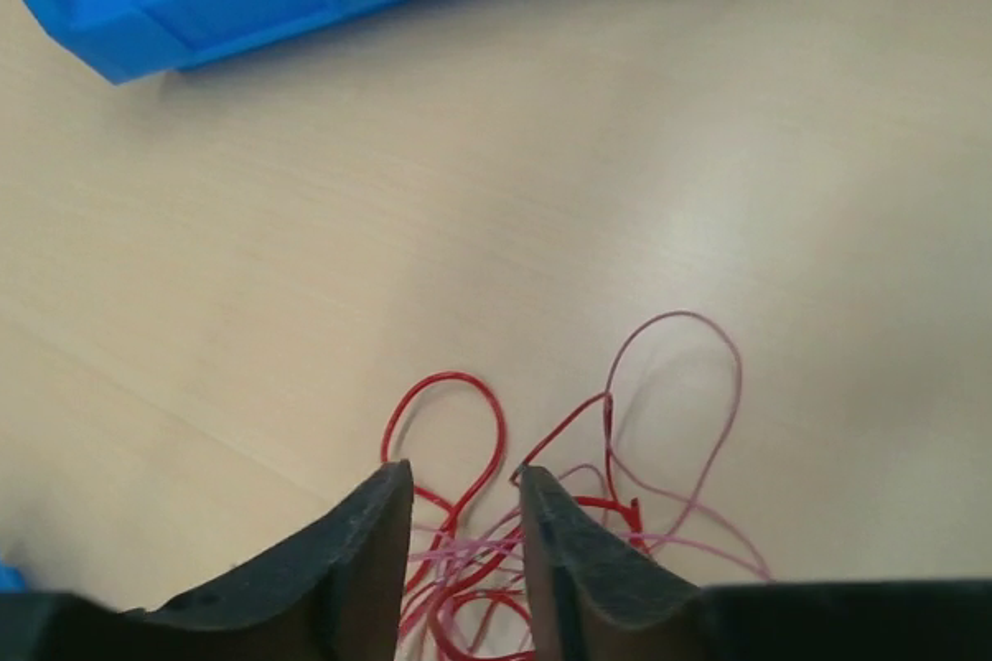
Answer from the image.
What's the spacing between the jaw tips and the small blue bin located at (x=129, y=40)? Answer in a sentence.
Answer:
From the fingertips, the distance to the small blue bin located at (x=129, y=40) comes to 237 millimeters.
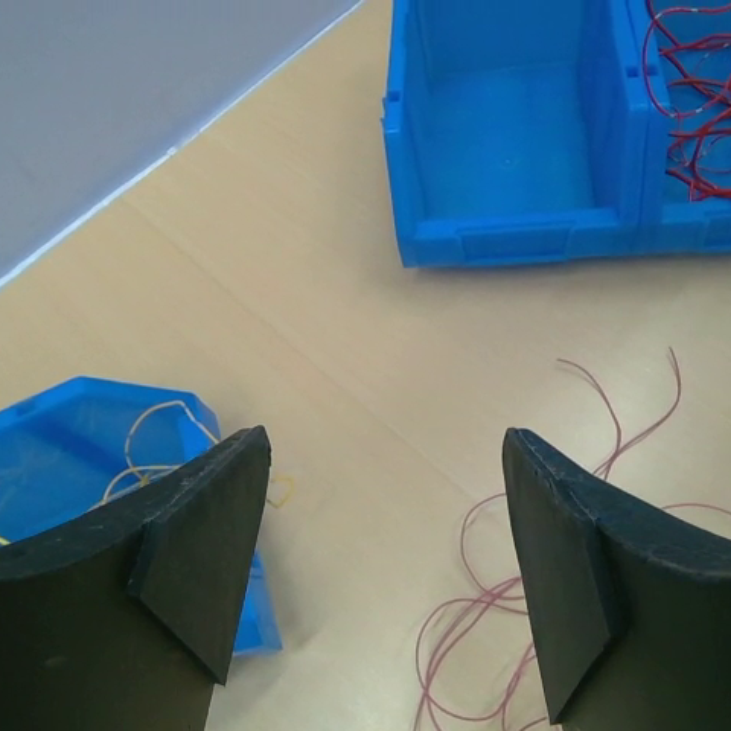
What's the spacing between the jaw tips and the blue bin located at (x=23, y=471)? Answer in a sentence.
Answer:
From the fingertips, the distance to the blue bin located at (x=23, y=471) comes to 277 millimeters.
